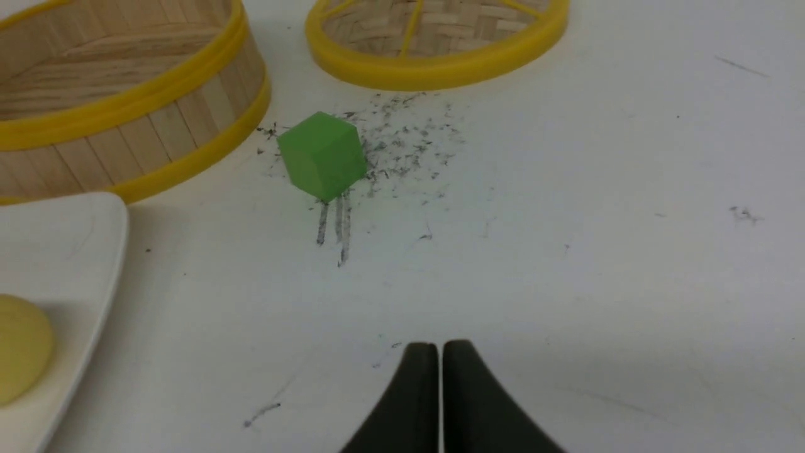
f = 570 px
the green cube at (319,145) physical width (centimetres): 4.9
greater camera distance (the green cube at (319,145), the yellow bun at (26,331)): green cube
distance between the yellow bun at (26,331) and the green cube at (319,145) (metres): 0.162
